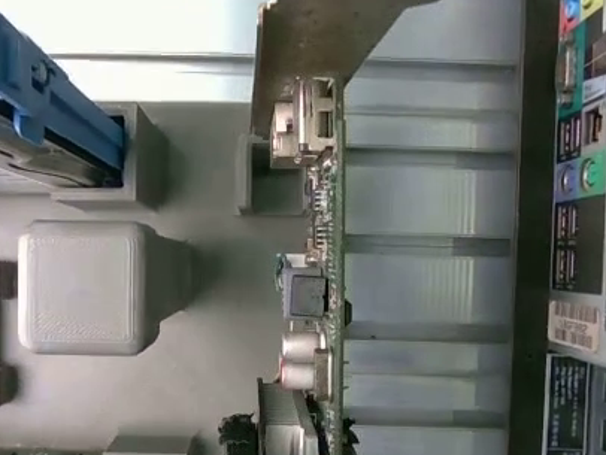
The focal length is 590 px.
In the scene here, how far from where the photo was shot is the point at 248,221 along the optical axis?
26.2cm

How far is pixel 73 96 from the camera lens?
0.164 m

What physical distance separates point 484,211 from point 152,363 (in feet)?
0.537

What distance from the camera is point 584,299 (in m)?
0.231

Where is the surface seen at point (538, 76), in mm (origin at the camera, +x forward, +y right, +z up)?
(259, 98, 63)

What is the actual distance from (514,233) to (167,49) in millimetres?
173

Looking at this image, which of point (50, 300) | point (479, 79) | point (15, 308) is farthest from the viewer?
point (479, 79)

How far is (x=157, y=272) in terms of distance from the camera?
0.138 metres

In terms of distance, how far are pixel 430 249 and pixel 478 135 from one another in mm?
56

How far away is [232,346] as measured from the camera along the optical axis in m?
0.259

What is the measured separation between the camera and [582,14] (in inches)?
9.57

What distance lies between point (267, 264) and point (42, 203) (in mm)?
104

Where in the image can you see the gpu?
[324,279]

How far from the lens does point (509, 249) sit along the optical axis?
271 mm

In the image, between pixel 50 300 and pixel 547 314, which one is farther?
pixel 547 314

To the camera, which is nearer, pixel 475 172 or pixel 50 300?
pixel 50 300

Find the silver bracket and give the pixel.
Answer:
(339, 11)

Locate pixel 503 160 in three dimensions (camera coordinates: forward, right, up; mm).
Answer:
(273, 89, 30)

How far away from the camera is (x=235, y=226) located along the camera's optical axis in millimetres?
262
